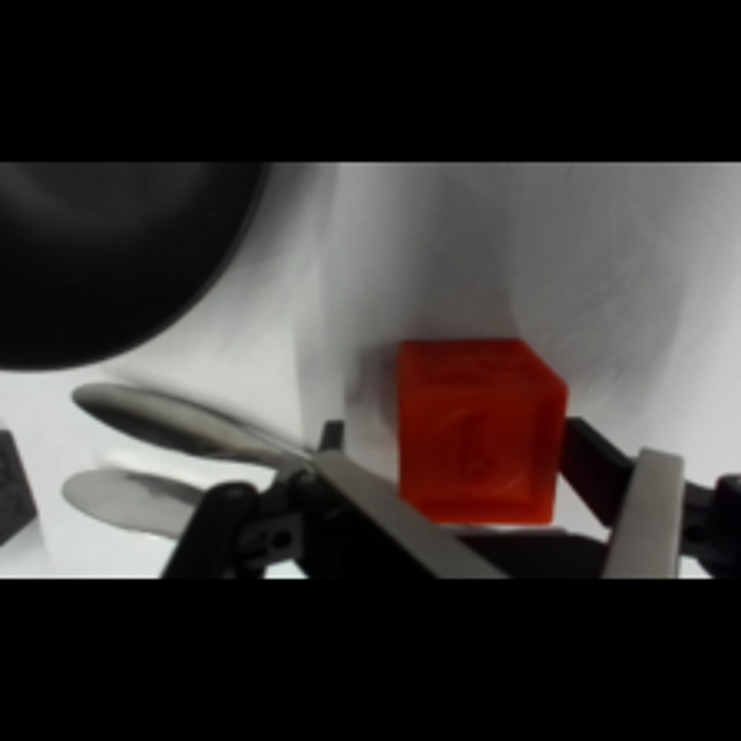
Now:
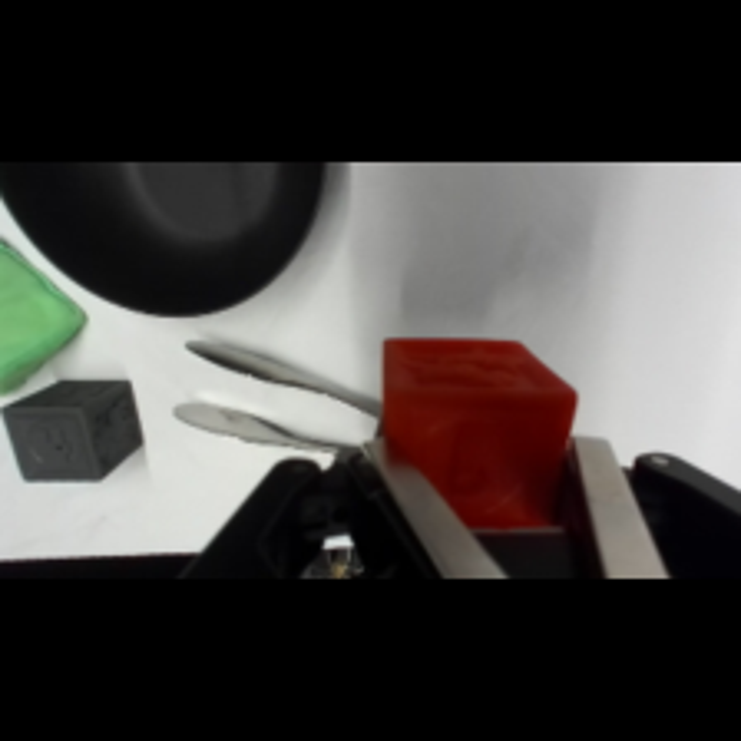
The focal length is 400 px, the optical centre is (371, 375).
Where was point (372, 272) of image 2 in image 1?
[370, 288]
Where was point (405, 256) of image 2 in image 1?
[424, 264]
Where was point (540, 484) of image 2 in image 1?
moved
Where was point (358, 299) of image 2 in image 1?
[348, 328]
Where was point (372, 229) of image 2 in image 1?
[372, 219]
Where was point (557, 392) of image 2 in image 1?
on the gripper
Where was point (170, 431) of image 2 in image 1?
[72, 502]
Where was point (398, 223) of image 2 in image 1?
[416, 209]
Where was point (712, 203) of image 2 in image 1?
out of view
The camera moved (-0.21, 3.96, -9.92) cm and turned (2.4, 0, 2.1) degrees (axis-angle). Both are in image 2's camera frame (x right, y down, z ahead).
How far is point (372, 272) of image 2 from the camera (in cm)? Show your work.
Same point in image 1: (370, 288)
Lens distortion: small
With the camera's turn undone = (370, 288) rotated by (-2.4, 0, -2.1) degrees = (367, 305)
Disparity in y = 305 − 272 = 33 px
Pixels from centre = 305 − 375 = -70 px
Depth = (focal length × move down − pixels from centre × move ahead) ÷ disparity = (400 × 3.96 − (-70) × (-9.92)) ÷ 33 = (1584 − 694.4) ÷ 33 = 889.6 ÷ 33 = 27.0 cm
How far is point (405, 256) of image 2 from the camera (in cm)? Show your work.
Same point in image 1: (424, 264)
Lens distortion: small
With the camera's turn undone = (424, 264) rotated by (-2.4, 0, -2.1) degrees = (420, 280)
Disparity in y = 280 − 256 = 24 px
Pixels from centre = 280 − 375 = -95 px
Depth = (focal length × move down − pixels from centre × move ahead) ÷ disparity = (400 × 3.96 − (-95) × (-9.92)) ÷ 24 = (1584 − 942.4) ÷ 24 = 641.6 ÷ 24 = 26.7 cm
